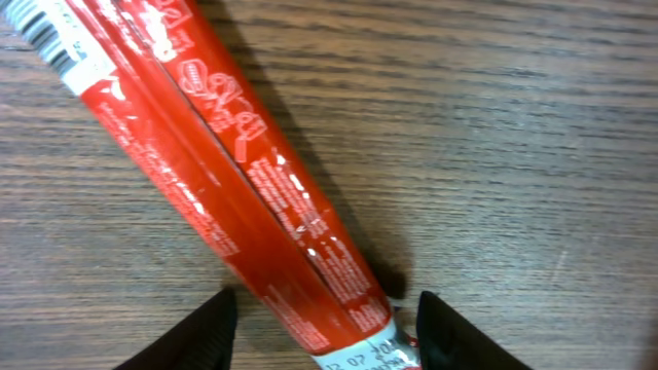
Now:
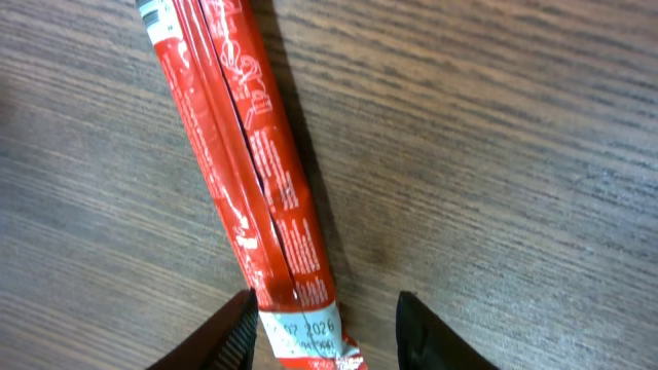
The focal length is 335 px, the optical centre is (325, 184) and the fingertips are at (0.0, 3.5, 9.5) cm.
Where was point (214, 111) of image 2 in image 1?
[192, 154]
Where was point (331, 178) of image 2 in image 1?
[346, 194]
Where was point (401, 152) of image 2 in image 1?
[415, 146]
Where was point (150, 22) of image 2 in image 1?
[63, 66]
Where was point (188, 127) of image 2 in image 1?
[165, 185]
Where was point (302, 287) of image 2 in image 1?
[358, 313]
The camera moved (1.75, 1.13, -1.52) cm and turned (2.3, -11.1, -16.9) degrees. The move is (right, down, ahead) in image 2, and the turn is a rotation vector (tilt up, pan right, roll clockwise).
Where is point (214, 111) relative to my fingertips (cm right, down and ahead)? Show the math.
Match in image 1: (192, 154)
Lens distortion: small
Without the rotation = (192, 154) rotated by (-2.3, 11.1, 16.9) degrees = (274, 143)
Disparity in x = 274 - 214 = 60 px
Pixels from centre = 274 - 325 = -51 px
Depth = (focal length * move right - pixels from centre * move ahead) / disparity = (335 * 1.75 - (-51) * (-1.52)) / 60 = (586.25 - 77.52) / 60 = 508.73 / 60 = 8.5 cm
Right of the camera = (x - centre x) * depth / focal length = (214 - 325) * 8.5 / 335 = -2.8 cm
Down from the camera = (y - centre y) * depth / focal length = (111 - 184) * 8.5 / 335 = -1.9 cm
From the fingertips = (right, down, depth) - fingertips = (-2.8, -1.9, 8.5) - (0.0, 3.5, 9.5) = (-2.8, -5.4, -1.0) cm
Between the fingers? no
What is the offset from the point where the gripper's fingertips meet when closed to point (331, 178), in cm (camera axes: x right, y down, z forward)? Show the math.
Match in image 1: (346, 194)
Lens distortion: small
Without the rotation = (346, 194) rotated by (-2.3, 11.1, 16.9) degrees = (406, 223)
Disparity in x = 406 - 331 = 75 px
Pixels from centre = 406 - 325 = 81 px
Depth = (focal length * move right - pixels from centre * move ahead) / disparity = (335 * 1.75 - 81 * (-1.52)) / 75 = (586.25 - (-123.12)) / 75 = 709.37 / 75 = 9.5 cm
Right of the camera = (x - centre x) * depth / focal length = (331 - 325) * 9.5 / 335 = 0.2 cm
Down from the camera = (y - centre y) * depth / focal length = (178 - 184) * 9.5 / 335 = -0.2 cm
From the fingertips = (right, down, depth) - fingertips = (0.2, -0.2, 9.5) - (0.0, 3.5, 9.5) = (0.2, -3.7, 0.0) cm
Between the fingers? no
